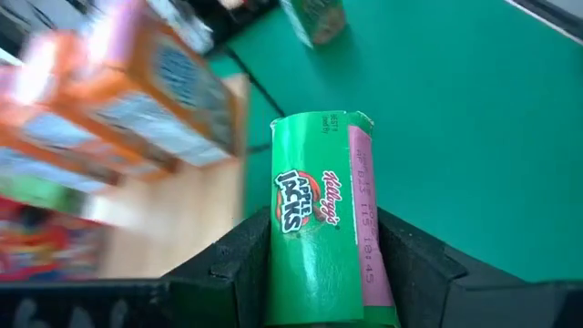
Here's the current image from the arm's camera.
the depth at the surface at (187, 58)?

226 millimetres

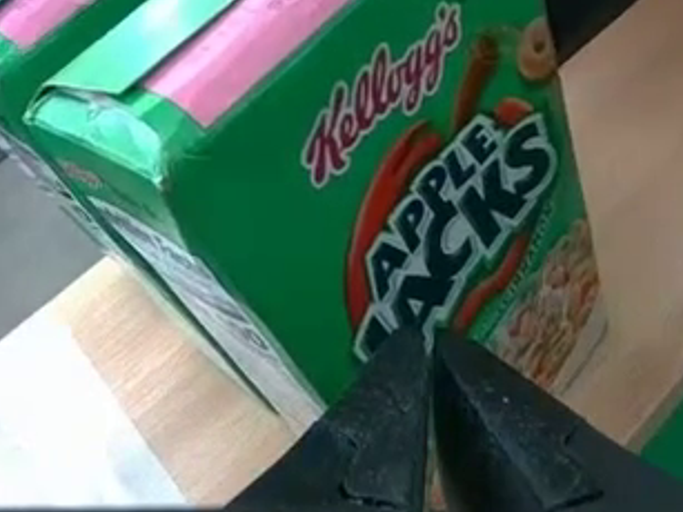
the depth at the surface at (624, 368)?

174 millimetres

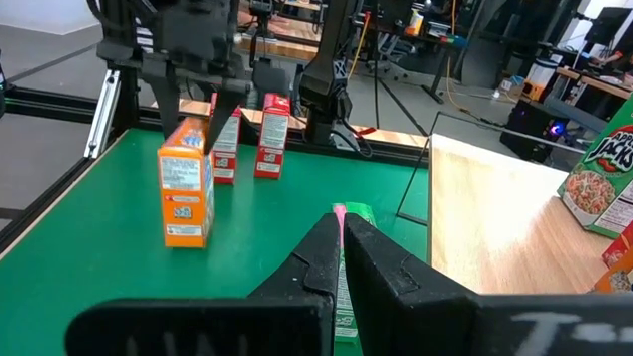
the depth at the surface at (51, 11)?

3154 millimetres

